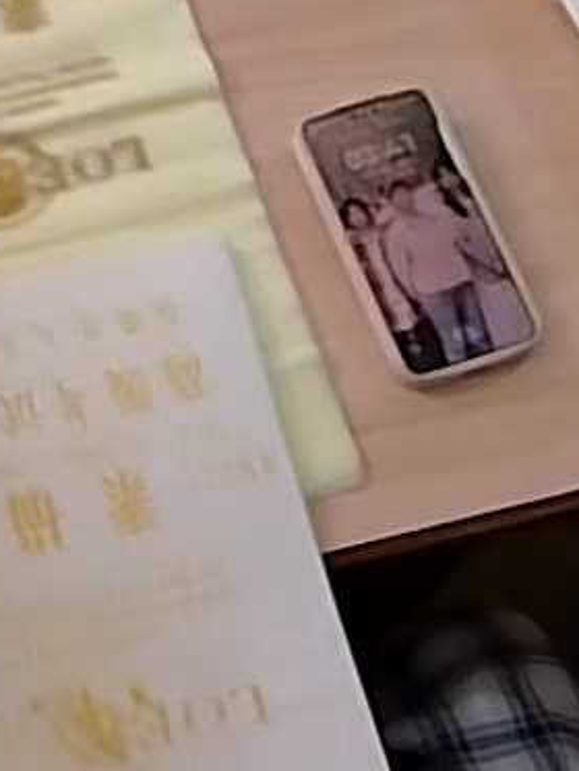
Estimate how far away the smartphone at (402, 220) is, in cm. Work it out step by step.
Edge pixels: (353, 102), (477, 372)
Actual size across the view ≈ 16.0 cm
Apparent size = √((477 − 353)² + (372 − 102)²) = 297 px
Focal length ≈ 1320 px
Depth = focal length × actual size / apparent size = 1320 × 16.0 / 297 = 71.1 cm
